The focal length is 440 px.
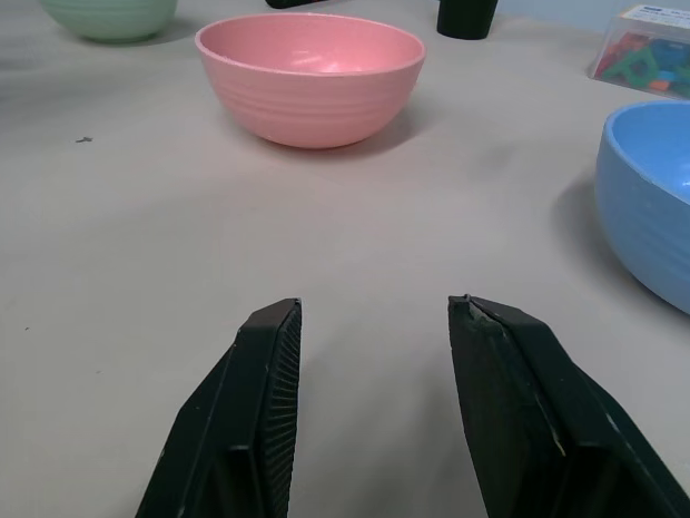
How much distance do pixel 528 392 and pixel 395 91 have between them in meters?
0.20

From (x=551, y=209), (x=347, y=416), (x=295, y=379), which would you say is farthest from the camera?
(x=551, y=209)

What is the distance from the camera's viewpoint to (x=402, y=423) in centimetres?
12.2

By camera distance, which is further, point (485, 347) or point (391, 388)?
point (391, 388)

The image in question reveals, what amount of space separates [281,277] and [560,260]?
12.7 centimetres

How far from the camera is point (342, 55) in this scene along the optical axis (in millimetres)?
307

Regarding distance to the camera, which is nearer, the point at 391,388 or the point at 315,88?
the point at 391,388

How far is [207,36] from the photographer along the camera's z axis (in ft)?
0.79

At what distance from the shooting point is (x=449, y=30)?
49.6cm

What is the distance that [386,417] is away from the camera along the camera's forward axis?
12.4 centimetres

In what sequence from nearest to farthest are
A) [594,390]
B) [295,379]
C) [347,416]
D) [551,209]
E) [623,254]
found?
1. [594,390]
2. [295,379]
3. [347,416]
4. [623,254]
5. [551,209]

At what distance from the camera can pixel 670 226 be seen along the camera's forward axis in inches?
6.03

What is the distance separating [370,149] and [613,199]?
14.0 cm

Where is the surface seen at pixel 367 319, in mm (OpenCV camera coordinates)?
(8, 22, 158)

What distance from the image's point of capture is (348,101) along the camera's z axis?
217 mm

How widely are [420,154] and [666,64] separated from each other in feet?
0.96

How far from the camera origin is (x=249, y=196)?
223 millimetres

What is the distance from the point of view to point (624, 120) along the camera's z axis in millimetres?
191

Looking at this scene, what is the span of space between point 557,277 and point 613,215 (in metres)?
0.04

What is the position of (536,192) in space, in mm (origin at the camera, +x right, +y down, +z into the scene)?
(107, -37, 246)

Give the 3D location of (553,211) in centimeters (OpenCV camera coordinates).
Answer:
(11.0, -2.5, 23.2)

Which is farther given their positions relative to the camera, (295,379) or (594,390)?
(295,379)

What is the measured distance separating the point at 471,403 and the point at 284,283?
10.5cm
